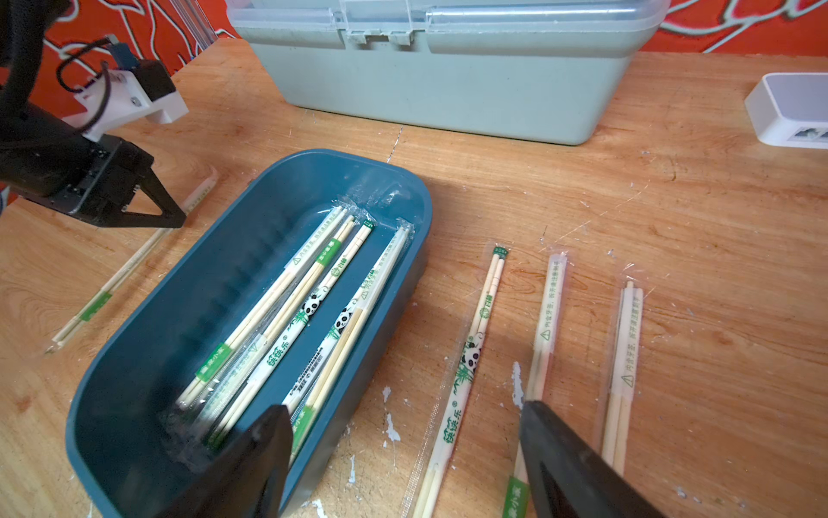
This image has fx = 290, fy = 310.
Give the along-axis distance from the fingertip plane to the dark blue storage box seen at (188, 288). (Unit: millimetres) 128 mm.
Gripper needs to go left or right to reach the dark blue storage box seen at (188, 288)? Left.
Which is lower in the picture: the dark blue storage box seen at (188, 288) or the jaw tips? The jaw tips.
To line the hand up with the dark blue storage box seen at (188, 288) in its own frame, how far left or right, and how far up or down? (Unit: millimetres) Left by 172 mm and down by 37 mm.
